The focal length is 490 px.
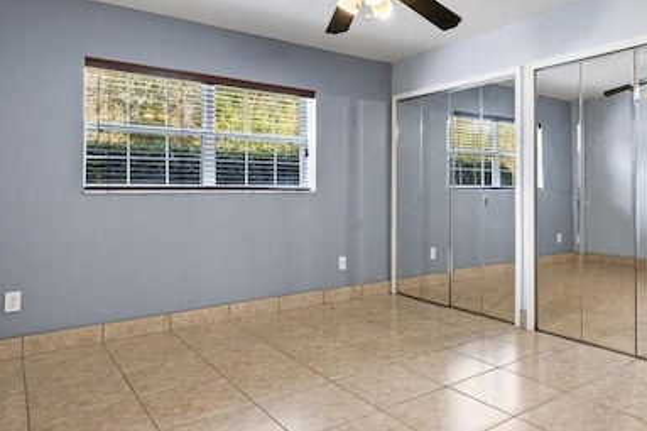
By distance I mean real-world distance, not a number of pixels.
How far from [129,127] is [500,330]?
3.38 meters

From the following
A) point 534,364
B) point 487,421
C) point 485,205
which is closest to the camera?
point 487,421

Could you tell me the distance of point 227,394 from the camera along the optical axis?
112 inches

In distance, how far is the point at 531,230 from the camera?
151 inches

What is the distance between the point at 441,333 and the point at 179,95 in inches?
115

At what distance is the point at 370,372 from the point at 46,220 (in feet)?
8.31

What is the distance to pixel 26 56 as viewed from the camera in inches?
144

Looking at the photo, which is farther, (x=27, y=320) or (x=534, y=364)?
(x=27, y=320)

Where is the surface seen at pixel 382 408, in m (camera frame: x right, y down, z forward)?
(0.32, 1.00, 2.55)

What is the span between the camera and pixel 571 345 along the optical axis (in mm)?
3406

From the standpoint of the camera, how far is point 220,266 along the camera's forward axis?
4.42 metres

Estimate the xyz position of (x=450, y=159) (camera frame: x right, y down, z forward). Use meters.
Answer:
(1.29, -0.56, 4.75)

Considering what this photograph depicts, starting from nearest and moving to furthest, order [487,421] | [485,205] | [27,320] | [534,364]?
[487,421] < [534,364] < [27,320] < [485,205]

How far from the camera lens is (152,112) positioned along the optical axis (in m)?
4.13

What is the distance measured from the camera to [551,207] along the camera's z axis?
3.73 m

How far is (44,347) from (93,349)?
1.01 ft

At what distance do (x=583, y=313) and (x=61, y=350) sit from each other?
3824mm

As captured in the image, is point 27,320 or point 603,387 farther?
point 27,320

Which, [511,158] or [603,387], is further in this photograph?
[511,158]

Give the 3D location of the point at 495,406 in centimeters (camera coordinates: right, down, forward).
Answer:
(91, 100, 249)

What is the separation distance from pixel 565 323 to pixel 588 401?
1.27 meters

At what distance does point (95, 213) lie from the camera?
12.9 feet

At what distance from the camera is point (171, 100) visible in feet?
13.8
